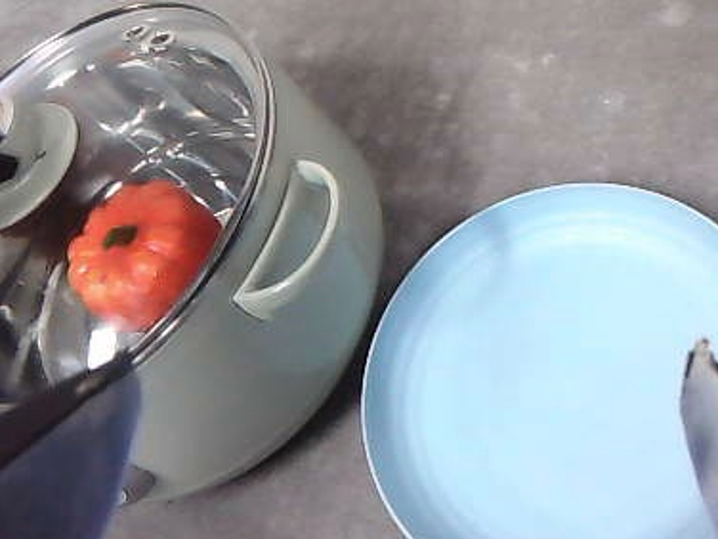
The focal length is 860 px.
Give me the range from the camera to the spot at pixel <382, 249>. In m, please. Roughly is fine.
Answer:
0.46 meters
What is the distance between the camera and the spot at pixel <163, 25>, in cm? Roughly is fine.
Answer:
46 centimeters
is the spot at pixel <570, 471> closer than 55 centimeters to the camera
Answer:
yes
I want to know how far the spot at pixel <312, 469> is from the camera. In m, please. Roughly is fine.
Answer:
0.46 meters
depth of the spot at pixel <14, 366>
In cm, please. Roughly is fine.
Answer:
49 centimeters
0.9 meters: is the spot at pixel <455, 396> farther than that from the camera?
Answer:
no
